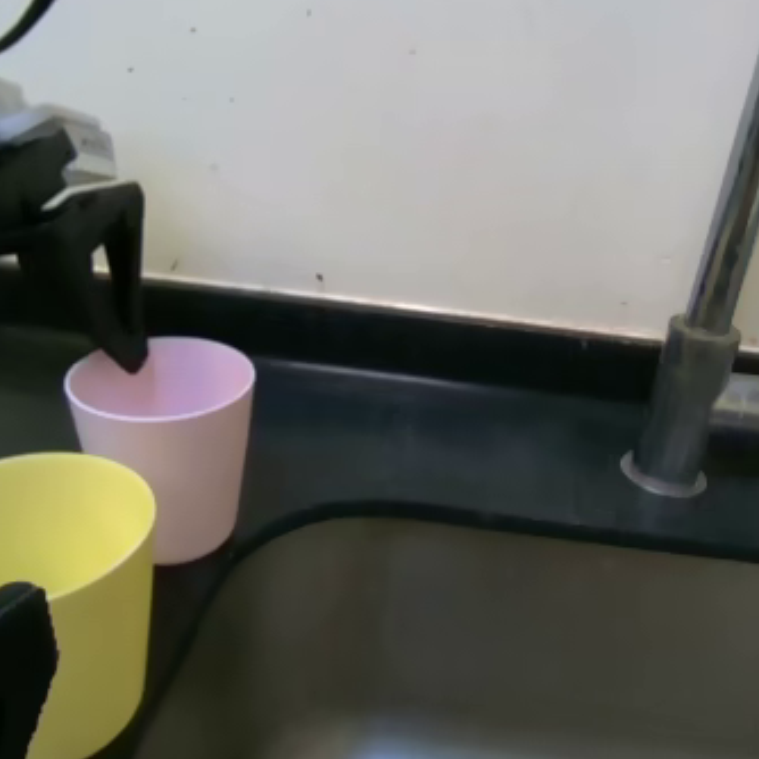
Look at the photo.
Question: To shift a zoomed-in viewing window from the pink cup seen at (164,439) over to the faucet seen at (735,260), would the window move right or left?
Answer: Right.

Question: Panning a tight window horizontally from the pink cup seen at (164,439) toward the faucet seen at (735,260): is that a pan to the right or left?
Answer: Right.

